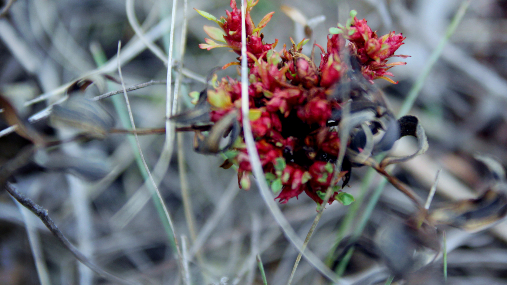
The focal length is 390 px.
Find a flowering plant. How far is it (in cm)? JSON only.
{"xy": [291, 101], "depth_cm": 10.0}
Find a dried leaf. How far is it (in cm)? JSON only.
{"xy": [83, 116], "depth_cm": 9.9}
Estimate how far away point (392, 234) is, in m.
0.110
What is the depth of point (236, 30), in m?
0.107
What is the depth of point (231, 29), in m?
0.107
